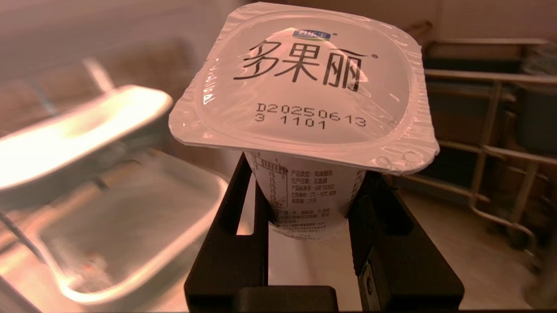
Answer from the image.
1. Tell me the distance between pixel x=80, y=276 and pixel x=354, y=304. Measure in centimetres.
118.1 cm
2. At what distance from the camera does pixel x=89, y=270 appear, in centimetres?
53.7 cm
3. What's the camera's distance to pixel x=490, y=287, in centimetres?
130.5 cm
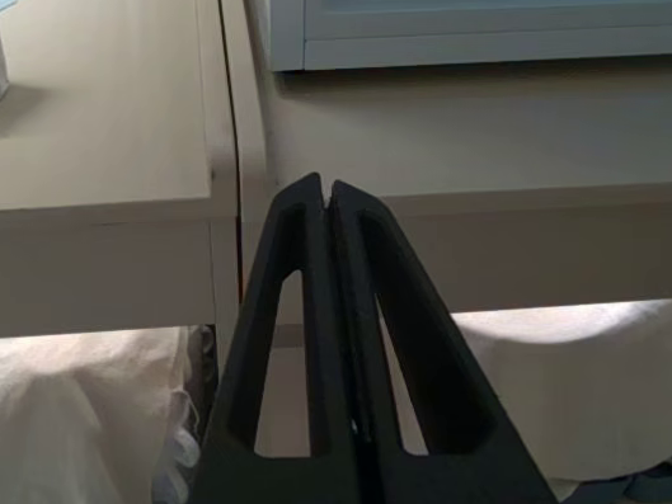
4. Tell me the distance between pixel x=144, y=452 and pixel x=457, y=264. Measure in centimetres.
39.2 cm
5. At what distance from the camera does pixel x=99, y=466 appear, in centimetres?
72.6 cm
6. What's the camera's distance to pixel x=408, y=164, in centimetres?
48.5 cm
